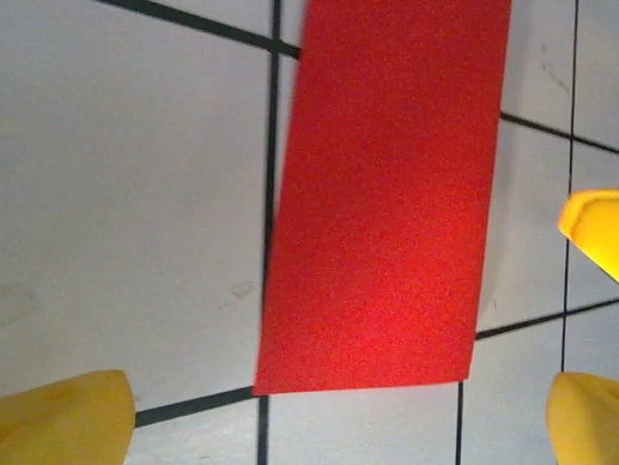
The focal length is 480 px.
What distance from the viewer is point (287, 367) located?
5.72 inches

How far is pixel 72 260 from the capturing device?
0.353 feet

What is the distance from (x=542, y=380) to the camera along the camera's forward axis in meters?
0.249

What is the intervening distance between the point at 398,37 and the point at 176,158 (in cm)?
9.5

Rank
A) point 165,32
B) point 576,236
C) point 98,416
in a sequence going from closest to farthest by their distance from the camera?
point 98,416 < point 165,32 < point 576,236

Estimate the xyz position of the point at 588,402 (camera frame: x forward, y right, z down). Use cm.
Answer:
(7.7, 4.7, 2.9)

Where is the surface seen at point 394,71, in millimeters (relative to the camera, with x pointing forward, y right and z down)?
(167, 31, -58)

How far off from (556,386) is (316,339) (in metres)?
0.078

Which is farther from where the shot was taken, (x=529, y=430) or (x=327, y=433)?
(x=529, y=430)

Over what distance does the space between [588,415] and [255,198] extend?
0.094 meters

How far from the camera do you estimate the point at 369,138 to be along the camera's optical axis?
0.528ft

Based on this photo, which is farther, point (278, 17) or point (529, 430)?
point (529, 430)

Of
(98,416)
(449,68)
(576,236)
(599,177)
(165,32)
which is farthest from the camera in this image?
(599,177)

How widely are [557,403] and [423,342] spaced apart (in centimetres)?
9.7

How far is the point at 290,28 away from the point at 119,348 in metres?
0.100

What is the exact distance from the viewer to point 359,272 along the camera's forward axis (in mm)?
162

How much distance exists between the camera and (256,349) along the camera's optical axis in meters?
0.138

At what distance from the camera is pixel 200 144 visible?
125mm

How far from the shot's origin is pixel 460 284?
0.197m

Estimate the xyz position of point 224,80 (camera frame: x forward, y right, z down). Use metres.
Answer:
(0.128, -0.023, -0.041)

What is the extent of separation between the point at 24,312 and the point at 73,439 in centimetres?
3.8

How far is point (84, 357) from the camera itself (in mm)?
110

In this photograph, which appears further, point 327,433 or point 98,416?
point 327,433
